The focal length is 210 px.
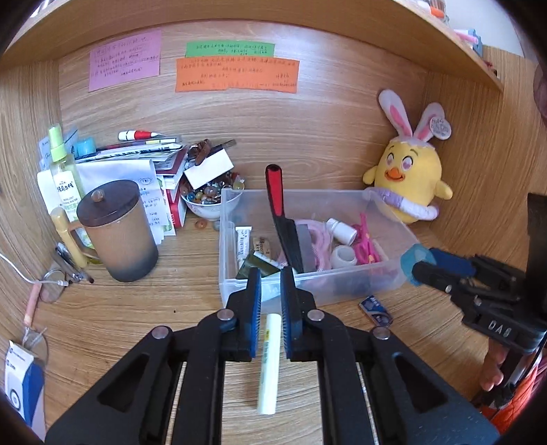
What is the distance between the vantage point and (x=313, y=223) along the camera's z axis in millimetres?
328

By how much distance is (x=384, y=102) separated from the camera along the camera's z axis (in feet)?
1.135

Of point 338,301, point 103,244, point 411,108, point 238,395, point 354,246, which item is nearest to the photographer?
point 238,395

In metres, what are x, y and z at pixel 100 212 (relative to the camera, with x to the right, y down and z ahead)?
(-0.188, -0.010, 0.175)

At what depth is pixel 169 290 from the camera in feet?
0.797

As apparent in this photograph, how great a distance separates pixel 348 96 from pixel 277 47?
16.6 centimetres

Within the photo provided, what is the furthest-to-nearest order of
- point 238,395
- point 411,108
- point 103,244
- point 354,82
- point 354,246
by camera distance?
point 411,108 → point 354,82 → point 354,246 → point 103,244 → point 238,395

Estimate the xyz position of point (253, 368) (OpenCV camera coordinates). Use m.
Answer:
(-0.020, 0.149, 0.180)

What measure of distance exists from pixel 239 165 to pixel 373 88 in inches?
12.72

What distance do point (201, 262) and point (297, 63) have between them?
0.363 metres

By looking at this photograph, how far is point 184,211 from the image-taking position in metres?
0.348

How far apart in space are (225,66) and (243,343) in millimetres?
371

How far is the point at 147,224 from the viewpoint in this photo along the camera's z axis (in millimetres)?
246

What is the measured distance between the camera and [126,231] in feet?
0.659

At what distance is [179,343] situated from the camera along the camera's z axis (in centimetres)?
6.5

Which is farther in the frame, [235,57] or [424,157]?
[424,157]

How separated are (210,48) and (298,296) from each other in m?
0.369

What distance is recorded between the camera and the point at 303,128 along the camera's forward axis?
377mm

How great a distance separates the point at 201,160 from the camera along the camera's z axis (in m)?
0.286

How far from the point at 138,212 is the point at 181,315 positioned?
13.1 cm

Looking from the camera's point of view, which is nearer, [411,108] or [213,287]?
[213,287]

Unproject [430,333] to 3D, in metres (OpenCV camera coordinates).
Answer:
(0.217, 0.154, 0.206)

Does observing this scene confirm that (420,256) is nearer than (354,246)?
Yes
